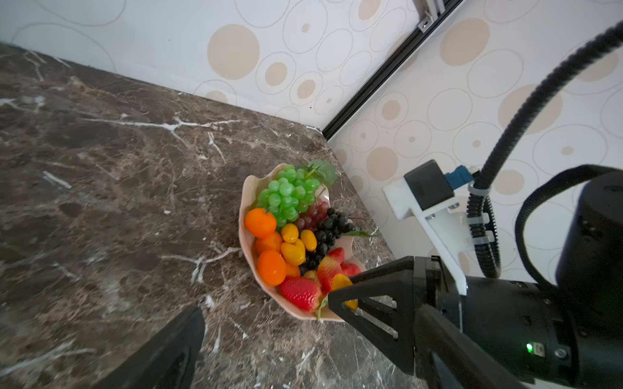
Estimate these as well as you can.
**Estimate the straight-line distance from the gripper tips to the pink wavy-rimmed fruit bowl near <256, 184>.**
I estimate 26.7 cm.

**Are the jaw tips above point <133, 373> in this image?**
Yes.

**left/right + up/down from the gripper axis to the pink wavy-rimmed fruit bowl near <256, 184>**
You'd move 7.8 cm to the left and 5.2 cm down.

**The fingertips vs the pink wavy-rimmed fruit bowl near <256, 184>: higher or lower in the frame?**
In the frame, the fingertips appear lower than the pink wavy-rimmed fruit bowl near <256, 184>.

